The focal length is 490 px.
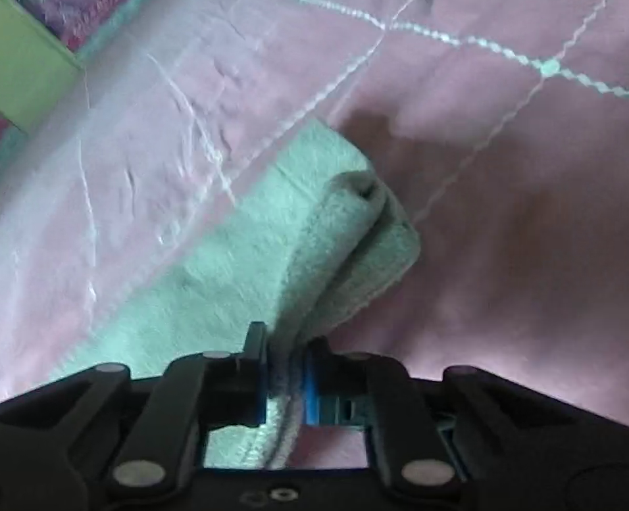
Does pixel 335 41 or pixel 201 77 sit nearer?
pixel 335 41

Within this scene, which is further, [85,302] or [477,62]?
[85,302]

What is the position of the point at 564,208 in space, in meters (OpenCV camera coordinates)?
(0.087, -0.015, 0.154)

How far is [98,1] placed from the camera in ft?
5.169

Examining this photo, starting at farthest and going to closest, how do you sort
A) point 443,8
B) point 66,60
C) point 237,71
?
point 66,60 → point 237,71 → point 443,8

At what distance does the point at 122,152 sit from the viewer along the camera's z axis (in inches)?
19.36

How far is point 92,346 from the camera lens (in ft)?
0.974

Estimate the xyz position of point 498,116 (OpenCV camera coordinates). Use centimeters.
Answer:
(7.8, -5.7, 19.1)

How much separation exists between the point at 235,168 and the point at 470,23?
16.9cm

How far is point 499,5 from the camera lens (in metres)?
0.226

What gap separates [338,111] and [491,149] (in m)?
0.108

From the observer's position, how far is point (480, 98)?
0.202 meters

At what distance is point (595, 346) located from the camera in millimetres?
125

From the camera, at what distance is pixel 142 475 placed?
0.057 m

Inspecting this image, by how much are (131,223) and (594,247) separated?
1.101 ft

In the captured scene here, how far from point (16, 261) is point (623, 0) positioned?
26.70 inches

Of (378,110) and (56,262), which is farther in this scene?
(56,262)

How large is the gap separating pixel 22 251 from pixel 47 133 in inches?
18.83

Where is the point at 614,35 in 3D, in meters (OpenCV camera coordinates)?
(0.135, -0.095, 0.173)

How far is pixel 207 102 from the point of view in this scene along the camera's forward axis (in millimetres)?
407

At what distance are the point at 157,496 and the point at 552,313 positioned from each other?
0.126 metres

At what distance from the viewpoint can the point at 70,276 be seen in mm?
405

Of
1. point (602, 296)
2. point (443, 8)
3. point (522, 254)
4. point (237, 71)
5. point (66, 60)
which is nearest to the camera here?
point (602, 296)
